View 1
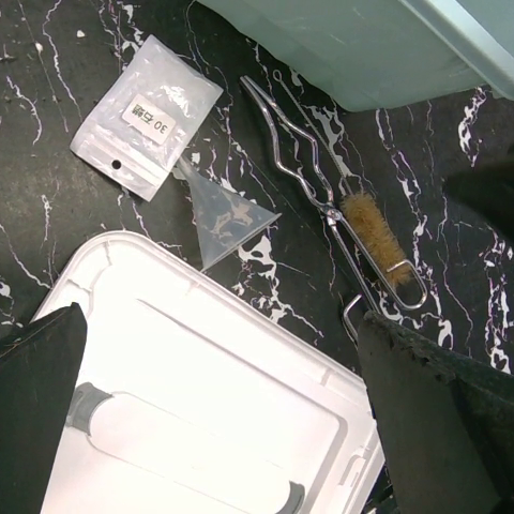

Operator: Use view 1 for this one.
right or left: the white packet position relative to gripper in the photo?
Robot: left
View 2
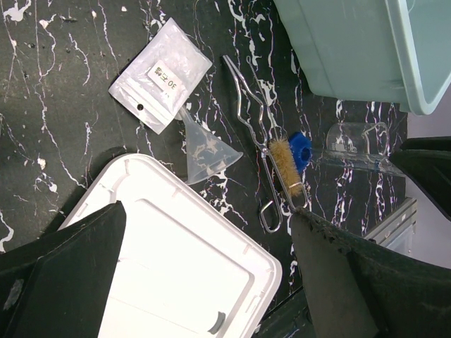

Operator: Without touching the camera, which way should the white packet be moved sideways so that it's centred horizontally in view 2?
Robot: right
